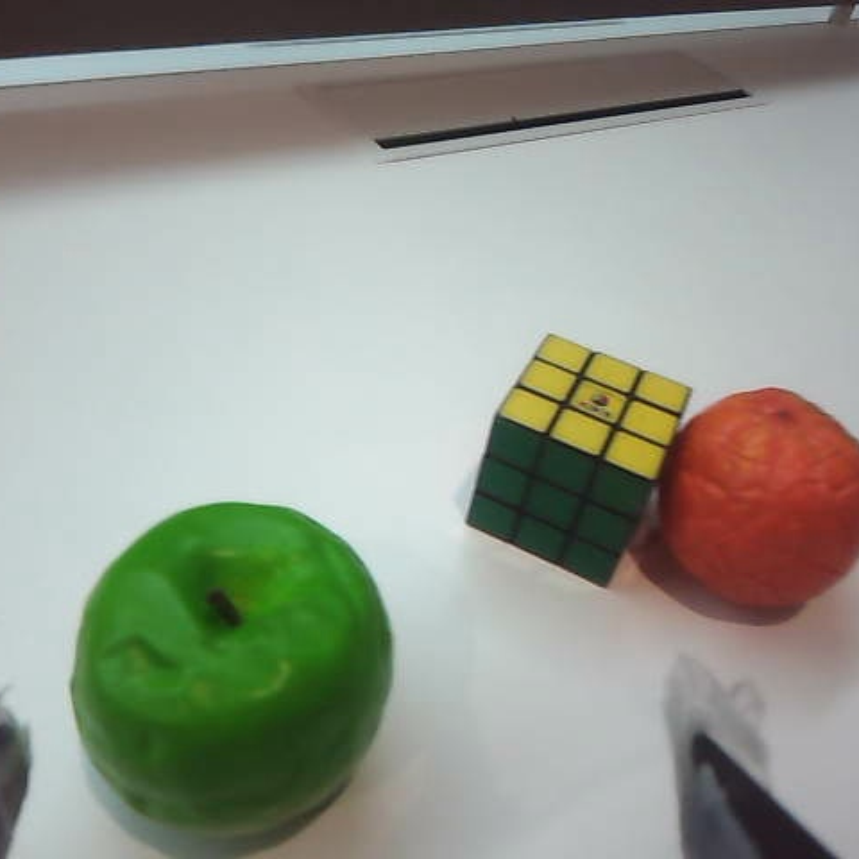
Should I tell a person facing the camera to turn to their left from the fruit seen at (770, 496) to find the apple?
no
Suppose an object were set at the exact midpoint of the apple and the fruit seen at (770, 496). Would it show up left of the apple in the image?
no
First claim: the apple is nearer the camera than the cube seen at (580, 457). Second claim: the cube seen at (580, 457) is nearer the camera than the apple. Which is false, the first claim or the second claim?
the second claim
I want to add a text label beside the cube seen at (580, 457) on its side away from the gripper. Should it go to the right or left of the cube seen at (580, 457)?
right
